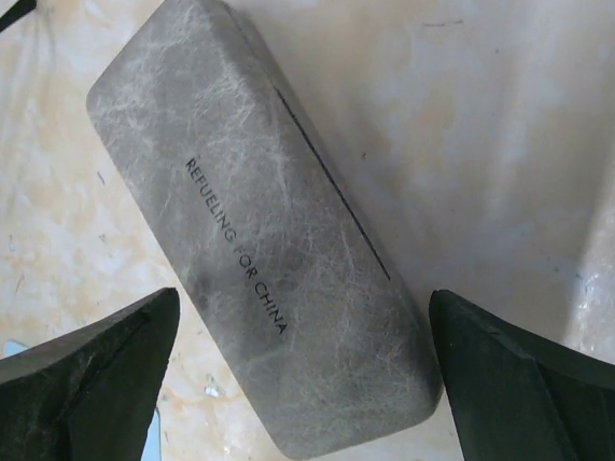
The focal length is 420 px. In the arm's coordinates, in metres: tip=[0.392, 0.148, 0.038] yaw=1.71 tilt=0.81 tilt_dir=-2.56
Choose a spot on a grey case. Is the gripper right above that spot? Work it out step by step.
Grey case: pixel (262, 277)
Where the gripper would land: (304, 295)
Offset right in the image ≈ -0.009 m
Offset up in the image ≈ 0.008 m
Image right, in the arm's axes = (cos(yaw), sin(yaw)) = (cos(1.71), sin(1.71)) = (-0.139, 0.990)
Image up, in the arm's axes = (-sin(yaw), cos(yaw)) = (-0.990, -0.139)
Move = offset right × image right + offset up × image up = -0.009 × (-0.139, 0.990) + 0.008 × (-0.990, -0.139) = (-0.007, -0.010) m
Goal = tip + move = (0.392, 0.148) + (-0.007, -0.010) = (0.385, 0.138) m
Length of the move = √((-0.007)² + (-0.010)²) = 0.012 m
Lined up (within 0.02 m)? 0.012 < 0.02, so yes
